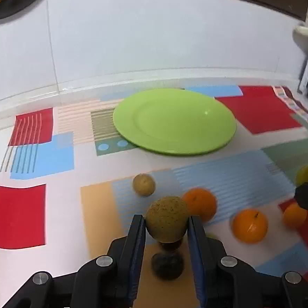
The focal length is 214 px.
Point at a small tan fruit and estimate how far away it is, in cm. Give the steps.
Location: (143, 184)
Edges: (132, 185), (155, 185)
Span in the image = 155 - 132 = 23 px
Real span ~ 2.8 cm
Depth = focal length * real span / span in the image = 214 * 2.8 / 23 = 26.1 cm
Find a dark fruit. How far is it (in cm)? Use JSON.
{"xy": [168, 265], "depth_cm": 17.6}
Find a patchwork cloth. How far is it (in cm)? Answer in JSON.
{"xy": [17, 216], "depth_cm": 21.5}
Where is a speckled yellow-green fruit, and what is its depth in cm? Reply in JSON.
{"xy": [167, 218], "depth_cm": 11.6}
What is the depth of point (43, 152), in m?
0.309
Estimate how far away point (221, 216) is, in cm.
24.4
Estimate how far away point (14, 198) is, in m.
0.233
